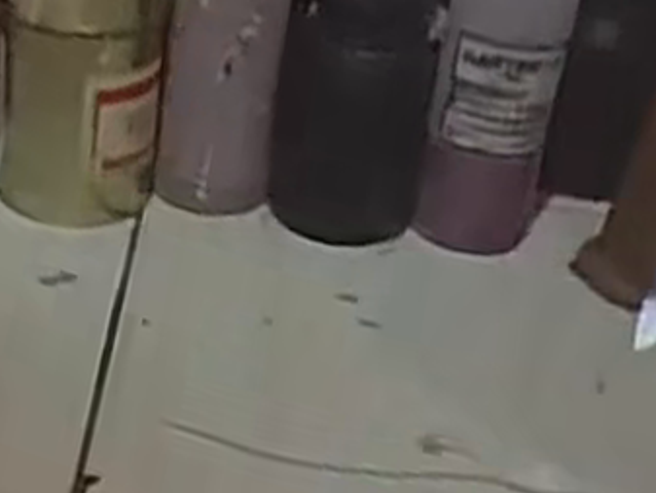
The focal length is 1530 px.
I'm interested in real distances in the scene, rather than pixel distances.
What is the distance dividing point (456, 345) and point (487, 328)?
28 mm

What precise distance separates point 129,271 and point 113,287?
0.019 meters

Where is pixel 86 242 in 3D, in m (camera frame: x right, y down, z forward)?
(-0.156, -0.002, 0.981)

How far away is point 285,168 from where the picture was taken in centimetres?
106.2

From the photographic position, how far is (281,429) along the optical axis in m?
0.865

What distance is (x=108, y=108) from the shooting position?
3.214 ft

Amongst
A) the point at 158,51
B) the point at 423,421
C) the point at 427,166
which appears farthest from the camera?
the point at 427,166

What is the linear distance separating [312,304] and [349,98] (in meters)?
0.168

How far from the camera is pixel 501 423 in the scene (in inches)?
35.39

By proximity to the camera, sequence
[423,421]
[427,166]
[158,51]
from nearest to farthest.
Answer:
[423,421], [158,51], [427,166]

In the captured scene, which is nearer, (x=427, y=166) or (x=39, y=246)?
(x=39, y=246)

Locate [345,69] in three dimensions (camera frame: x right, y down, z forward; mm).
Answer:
(11, -120, 1044)

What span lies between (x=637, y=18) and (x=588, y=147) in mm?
105

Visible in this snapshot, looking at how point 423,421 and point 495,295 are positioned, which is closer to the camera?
point 423,421

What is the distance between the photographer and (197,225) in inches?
40.63

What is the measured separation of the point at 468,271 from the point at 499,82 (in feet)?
0.404

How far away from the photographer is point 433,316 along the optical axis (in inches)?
38.43

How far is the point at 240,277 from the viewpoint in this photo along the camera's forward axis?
0.976 m

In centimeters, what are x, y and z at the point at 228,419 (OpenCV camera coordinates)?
(-5.6, 9.8, 86.9)

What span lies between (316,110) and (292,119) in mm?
17

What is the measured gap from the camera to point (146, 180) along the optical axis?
1.023 metres

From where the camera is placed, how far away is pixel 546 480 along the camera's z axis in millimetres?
858
